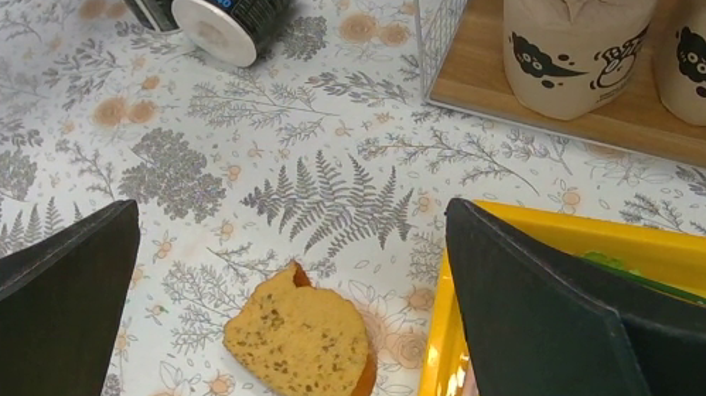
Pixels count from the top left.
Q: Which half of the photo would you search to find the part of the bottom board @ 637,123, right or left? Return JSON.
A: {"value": "right"}
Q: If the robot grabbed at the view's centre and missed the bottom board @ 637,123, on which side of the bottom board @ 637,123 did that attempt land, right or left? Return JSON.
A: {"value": "left"}
